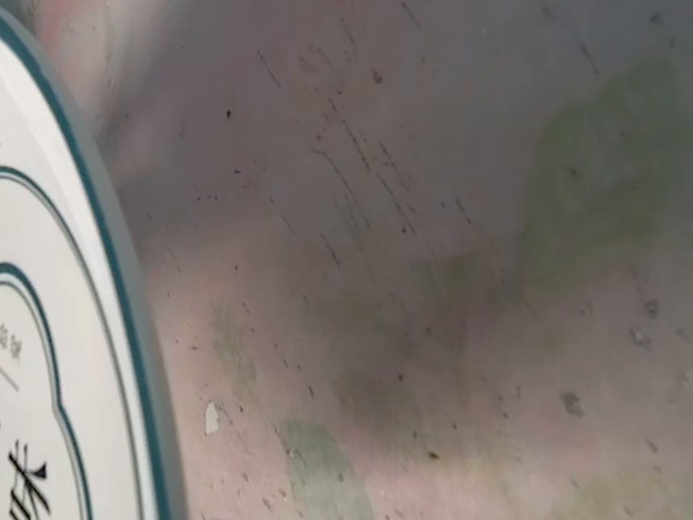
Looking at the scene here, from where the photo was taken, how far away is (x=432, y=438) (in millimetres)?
198

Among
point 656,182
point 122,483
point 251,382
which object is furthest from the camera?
point 251,382

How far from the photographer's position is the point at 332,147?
0.22m

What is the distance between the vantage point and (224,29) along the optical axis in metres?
0.26

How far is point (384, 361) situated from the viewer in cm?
20.8

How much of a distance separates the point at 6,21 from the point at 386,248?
0.12 m

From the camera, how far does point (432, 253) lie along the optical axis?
7.59 inches

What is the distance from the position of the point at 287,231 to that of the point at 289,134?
29 mm

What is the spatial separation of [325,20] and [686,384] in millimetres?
125

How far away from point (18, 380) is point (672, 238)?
0.13 m

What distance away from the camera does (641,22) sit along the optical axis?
0.15 metres

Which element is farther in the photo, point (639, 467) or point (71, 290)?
point (639, 467)

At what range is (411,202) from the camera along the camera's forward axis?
197 millimetres

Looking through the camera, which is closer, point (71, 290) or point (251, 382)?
point (71, 290)

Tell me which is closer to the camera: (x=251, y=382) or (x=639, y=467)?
(x=639, y=467)

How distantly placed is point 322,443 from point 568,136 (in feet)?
0.37

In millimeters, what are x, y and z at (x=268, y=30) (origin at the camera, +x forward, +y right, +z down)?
(235, -26, -72)

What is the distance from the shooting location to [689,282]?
15.1 cm

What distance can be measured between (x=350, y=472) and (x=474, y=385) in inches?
2.12

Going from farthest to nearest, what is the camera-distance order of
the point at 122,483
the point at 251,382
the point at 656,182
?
1. the point at 251,382
2. the point at 656,182
3. the point at 122,483

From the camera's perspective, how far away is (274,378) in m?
0.25

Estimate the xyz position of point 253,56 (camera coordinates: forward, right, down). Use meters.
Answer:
(0.242, -0.032, -0.065)

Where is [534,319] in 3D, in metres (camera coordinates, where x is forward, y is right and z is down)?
(0.174, 0.038, 0.011)
